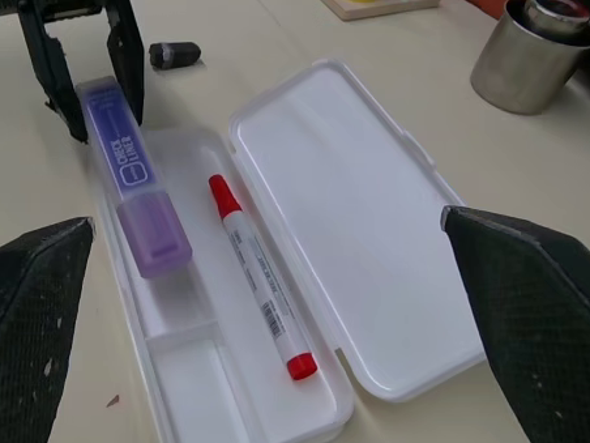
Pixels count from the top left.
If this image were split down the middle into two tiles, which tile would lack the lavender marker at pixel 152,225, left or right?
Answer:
Right.
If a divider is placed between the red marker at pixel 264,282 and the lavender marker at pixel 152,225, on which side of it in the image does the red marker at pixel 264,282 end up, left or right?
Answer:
Right.
